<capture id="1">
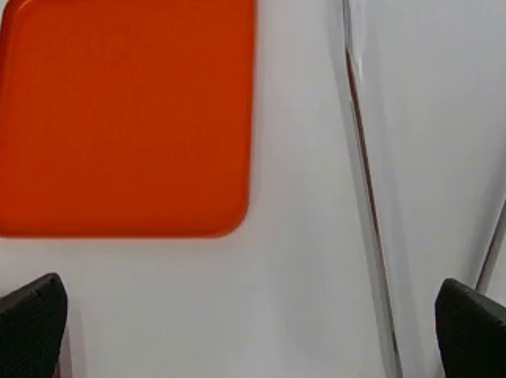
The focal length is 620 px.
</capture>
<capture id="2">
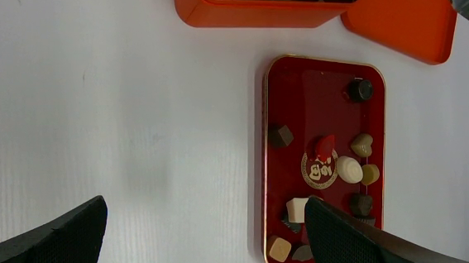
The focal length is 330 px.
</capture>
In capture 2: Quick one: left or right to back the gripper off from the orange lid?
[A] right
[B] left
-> [B] left
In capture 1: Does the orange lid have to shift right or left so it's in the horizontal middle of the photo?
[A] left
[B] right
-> [B] right
